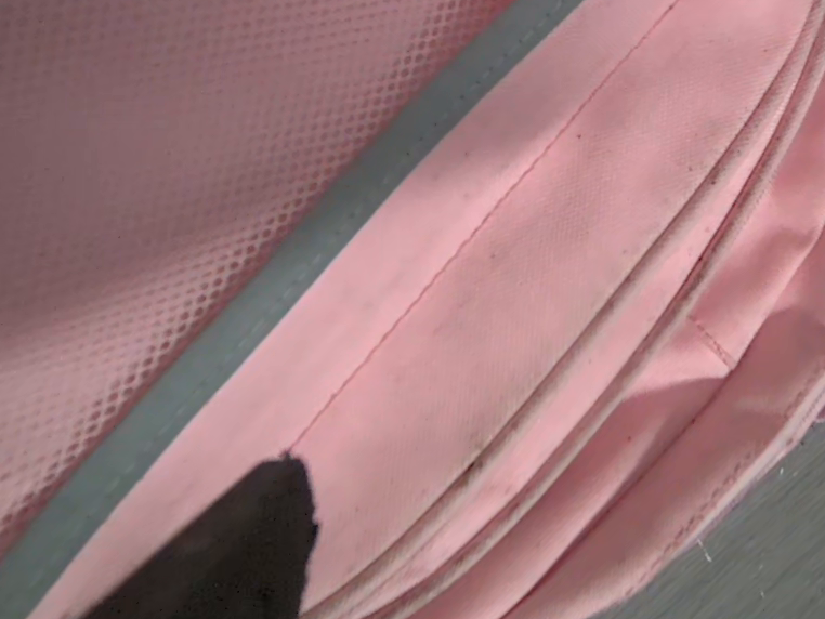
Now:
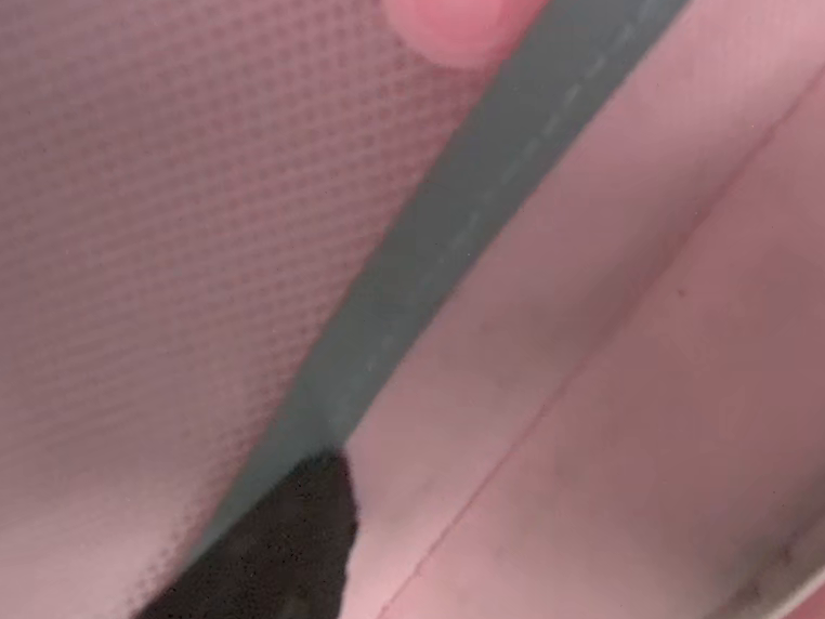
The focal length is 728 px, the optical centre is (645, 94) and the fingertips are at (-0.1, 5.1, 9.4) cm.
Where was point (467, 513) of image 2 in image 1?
[416, 304]
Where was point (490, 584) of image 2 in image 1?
[425, 360]
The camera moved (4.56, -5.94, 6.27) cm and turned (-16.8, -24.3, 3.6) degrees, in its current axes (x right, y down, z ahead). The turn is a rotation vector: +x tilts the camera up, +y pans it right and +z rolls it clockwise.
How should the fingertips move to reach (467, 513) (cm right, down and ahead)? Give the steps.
In image 1: (416, 304)
Lens distortion: small
Corrected for the turn = (416, 304) rotated by (16.8, 24.3, -3.6) degrees = (743, 82)
Shift in y = 82 - 513 = -431 px
Pixels from centre = 82 - 94 = -12 px
Depth = (focal length * move down - pixels from centre * move ahead) / shift = (728 * (-5.94) - (-12) * 6.27) / (-431) = (-4324.32 - (-75.24)) / (-431) = -4249.08 / (-431) = 9.9 cm
Right of the camera: about -2.4 cm
Down from the camera: about 5.3 cm
Offset = (right, down, depth) - fingertips = (-2.4, 5.3, 9.9) - (-0.1, 5.1, 9.4) = (-2.3, 0.2, 0.5) cm
Would closing now pinch that exact spot? maybe
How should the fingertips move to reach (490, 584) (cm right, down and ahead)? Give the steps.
In image 1: (425, 360)
Lens distortion: small
Corrected for the turn = (425, 360) rotated by (16.8, 24.3, -3.6) degrees = (755, 131)
Shift in y = 131 - 584 = -453 px
Pixels from centre = 131 - 94 = 37 px
Depth = (focal length * move down - pixels from centre * move ahead) / shift = (728 * (-5.94) - 37 * 6.27) / (-453) = (-4324.32 - 231.99) / (-453) = -4556.31 / (-453) = 10.1 cm
Right of the camera: about -2.1 cm
Down from the camera: about 6.4 cm
Offset = (right, down, depth) - fingertips = (-2.1, 6.4, 10.1) - (-0.1, 5.1, 9.4) = (-2.0, 1.3, 0.7) cm
Would closing now pinch that exact spot? maybe
